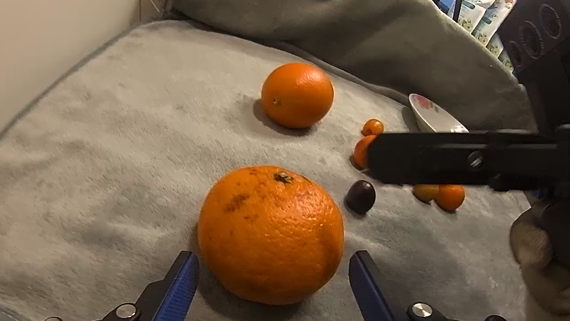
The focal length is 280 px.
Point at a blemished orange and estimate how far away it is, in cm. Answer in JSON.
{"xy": [271, 236], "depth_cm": 10.6}
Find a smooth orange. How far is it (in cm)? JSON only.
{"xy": [451, 195], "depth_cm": 24.6}
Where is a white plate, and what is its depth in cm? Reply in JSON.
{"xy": [434, 118], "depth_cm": 43.8}
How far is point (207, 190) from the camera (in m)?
0.169
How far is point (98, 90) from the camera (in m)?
0.196
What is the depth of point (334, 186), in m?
0.217
